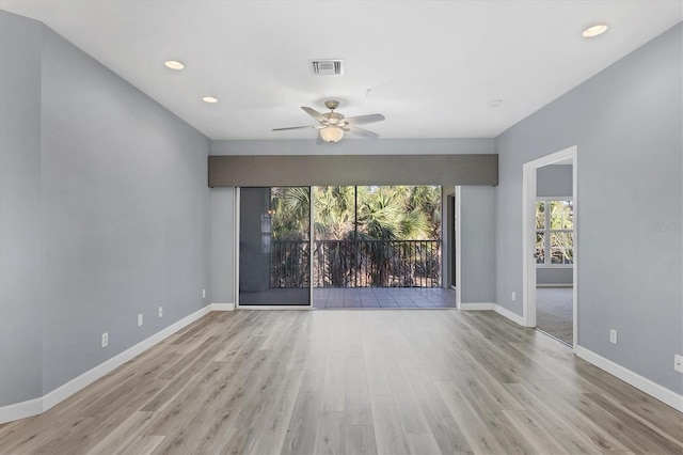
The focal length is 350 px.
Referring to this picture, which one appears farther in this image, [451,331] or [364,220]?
[364,220]

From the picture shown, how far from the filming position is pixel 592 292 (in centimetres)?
329

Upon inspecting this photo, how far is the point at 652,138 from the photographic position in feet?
8.79

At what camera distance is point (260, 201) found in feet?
18.3

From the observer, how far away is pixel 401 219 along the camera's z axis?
26.1 ft

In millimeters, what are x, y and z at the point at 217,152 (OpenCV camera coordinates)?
(-1967, -1190, 5504)

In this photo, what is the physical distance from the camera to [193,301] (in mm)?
4863

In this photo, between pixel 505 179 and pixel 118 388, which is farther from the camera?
pixel 505 179

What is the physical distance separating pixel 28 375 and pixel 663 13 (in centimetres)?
491

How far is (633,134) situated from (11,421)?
5.01 m

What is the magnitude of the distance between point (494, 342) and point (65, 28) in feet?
15.7

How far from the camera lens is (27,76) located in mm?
2367

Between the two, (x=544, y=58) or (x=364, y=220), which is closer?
(x=544, y=58)

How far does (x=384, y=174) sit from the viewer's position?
17.7 ft

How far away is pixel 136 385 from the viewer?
2.83 metres

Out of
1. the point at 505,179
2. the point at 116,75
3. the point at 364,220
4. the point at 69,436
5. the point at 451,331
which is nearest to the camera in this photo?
the point at 69,436

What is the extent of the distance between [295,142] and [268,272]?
2.10 m

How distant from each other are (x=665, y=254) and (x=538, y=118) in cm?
222

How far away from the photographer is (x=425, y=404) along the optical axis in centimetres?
250

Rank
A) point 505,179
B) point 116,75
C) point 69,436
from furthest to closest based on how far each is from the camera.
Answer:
point 505,179
point 116,75
point 69,436

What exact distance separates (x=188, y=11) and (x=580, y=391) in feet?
13.0

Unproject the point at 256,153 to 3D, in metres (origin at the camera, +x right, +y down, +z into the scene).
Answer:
(-1.34, -1.17, 5.48)

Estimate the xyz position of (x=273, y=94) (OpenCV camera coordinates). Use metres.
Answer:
(-0.72, -1.41, 3.69)
